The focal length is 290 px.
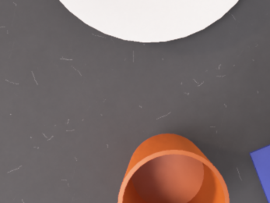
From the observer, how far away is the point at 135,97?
0.297m

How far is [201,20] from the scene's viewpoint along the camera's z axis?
0.273 meters

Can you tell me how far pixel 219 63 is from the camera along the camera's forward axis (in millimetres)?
291

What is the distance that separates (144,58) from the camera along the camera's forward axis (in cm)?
29.6

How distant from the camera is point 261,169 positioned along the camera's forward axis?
28.6cm

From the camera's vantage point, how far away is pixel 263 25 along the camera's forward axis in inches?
11.34

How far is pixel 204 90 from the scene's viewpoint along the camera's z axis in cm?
29.3
